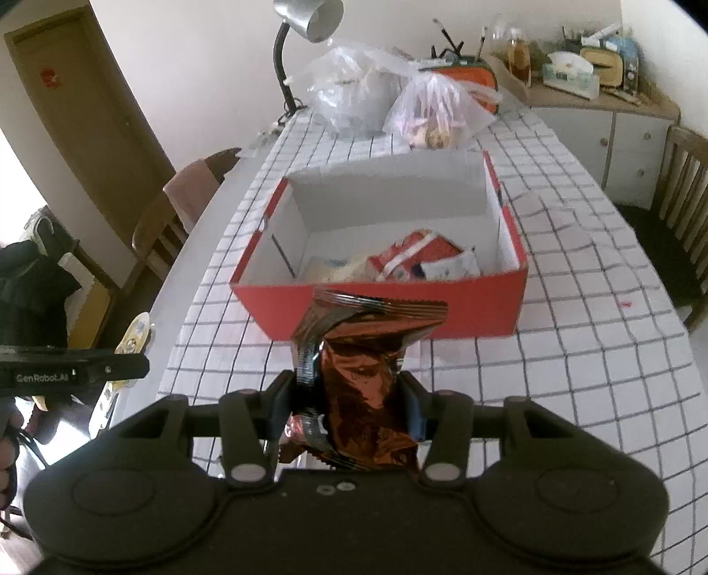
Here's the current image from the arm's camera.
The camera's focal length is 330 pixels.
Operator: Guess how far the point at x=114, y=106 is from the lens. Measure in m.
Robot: 1.718 m
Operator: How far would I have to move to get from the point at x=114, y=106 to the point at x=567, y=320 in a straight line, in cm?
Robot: 290.5 cm
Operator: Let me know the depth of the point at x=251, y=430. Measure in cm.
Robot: 7.2 cm
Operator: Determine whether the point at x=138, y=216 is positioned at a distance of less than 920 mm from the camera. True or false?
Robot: false
